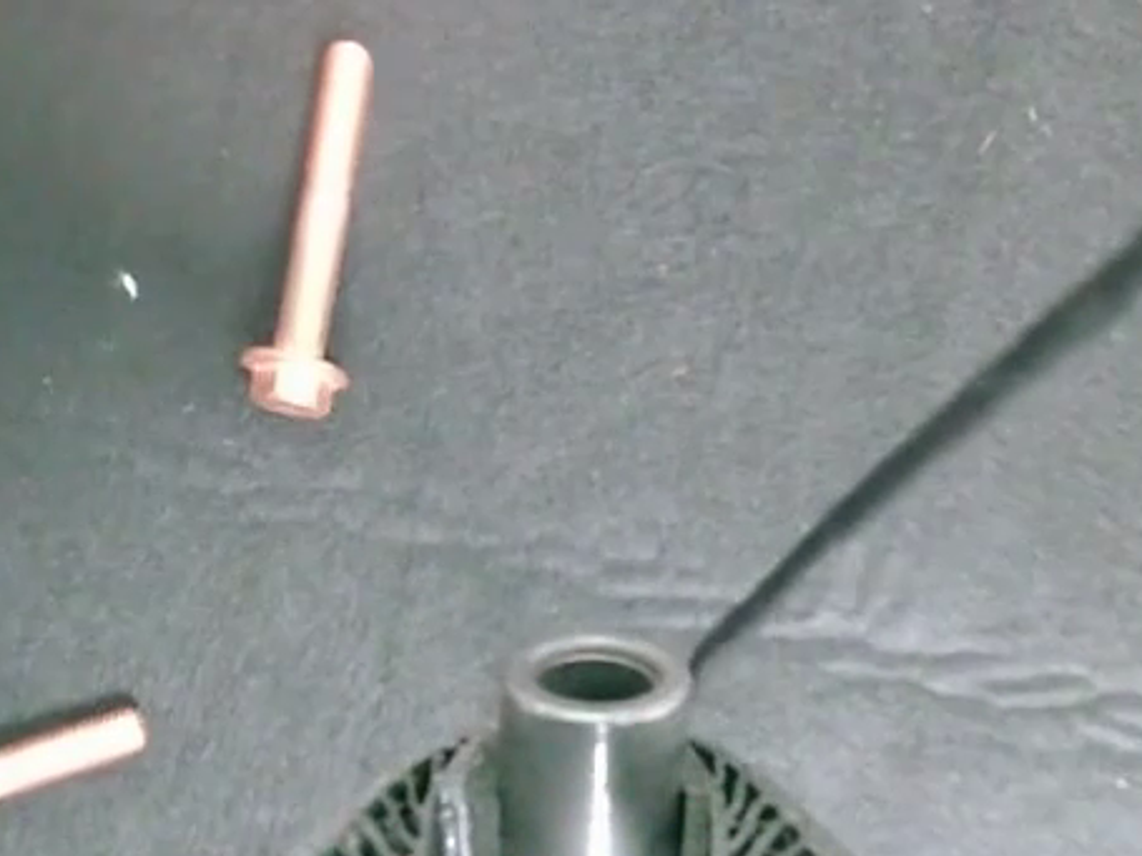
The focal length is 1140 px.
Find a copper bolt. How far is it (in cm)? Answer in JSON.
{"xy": [294, 382], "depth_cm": 21.5}
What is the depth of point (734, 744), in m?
0.24
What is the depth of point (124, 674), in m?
0.23
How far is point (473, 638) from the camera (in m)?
0.24
